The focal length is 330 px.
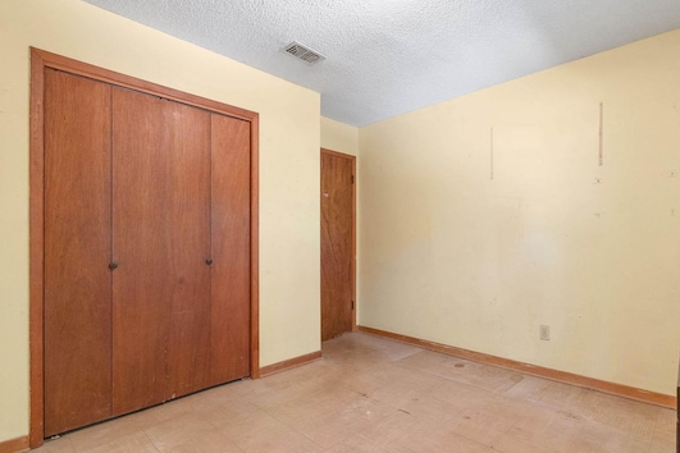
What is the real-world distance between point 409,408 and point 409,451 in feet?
1.53

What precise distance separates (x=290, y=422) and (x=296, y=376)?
728 millimetres

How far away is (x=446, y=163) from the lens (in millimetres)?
3384

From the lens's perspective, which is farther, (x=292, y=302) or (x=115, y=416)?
(x=292, y=302)

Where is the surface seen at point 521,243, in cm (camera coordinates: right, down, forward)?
(158, 15, 279)

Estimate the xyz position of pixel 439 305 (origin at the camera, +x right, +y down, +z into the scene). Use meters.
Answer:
(1.05, 0.82, 3.36)

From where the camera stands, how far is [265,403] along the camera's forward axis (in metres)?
2.30

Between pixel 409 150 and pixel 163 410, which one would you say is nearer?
pixel 163 410

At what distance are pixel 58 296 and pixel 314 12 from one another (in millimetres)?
2243

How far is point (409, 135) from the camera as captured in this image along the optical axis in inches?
147

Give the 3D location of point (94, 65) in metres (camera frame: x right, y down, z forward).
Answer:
(-1.46, -0.95, 2.16)

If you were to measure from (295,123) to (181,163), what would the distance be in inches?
42.2

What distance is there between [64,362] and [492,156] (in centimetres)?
346

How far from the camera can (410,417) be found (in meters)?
2.06

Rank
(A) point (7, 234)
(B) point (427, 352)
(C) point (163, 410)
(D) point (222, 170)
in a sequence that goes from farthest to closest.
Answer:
(B) point (427, 352), (D) point (222, 170), (C) point (163, 410), (A) point (7, 234)

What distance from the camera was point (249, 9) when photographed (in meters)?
2.13

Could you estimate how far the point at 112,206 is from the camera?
2.19m

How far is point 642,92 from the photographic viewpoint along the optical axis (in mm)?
2243

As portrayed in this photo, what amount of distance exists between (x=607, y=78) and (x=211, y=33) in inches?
112

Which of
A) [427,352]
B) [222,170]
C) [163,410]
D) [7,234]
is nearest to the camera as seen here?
[7,234]

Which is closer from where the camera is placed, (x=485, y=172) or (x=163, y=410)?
(x=163, y=410)

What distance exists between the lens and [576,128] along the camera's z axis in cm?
253

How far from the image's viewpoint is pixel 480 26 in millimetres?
2177
